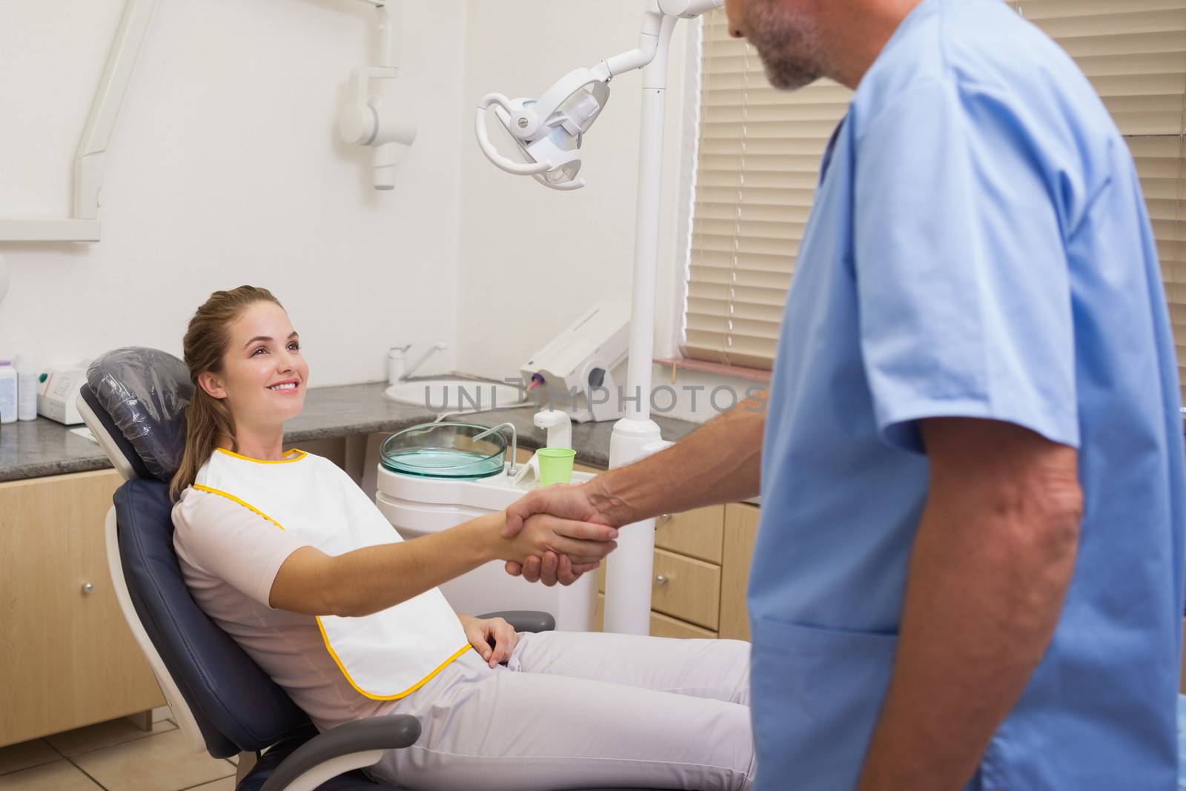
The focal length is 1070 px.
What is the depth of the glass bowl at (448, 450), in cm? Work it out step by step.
Edges: (381, 443), (511, 449)
True size ≈ 29.7 cm
Size in pixels = √((511 - 381)² + (449 - 443)²) = 130 px
Depth = focal length × true size / size in pixels = 1070 × 29.7 / 130 = 244.5 cm
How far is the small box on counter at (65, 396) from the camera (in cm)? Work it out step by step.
Edges: (64, 367), (64, 425)
True size ≈ 14.9 cm
Size in pixels = 425 - 367 = 58 px
Depth = focal length × true size / size in pixels = 1070 × 14.9 / 58 = 274.9 cm
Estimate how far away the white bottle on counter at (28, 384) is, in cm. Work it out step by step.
Edges: (25, 354), (29, 421)
True size ≈ 17.4 cm
Size in pixels = √((29 - 25)² + (421 - 354)²) = 67 px
Depth = focal length × true size / size in pixels = 1070 × 17.4 / 67 = 277.9 cm
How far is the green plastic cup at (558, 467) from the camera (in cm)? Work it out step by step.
Edges: (535, 455), (575, 455)
True size ≈ 8.4 cm
Size in pixels = 575 - 535 = 40 px
Depth = focal length × true size / size in pixels = 1070 × 8.4 / 40 = 224.7 cm
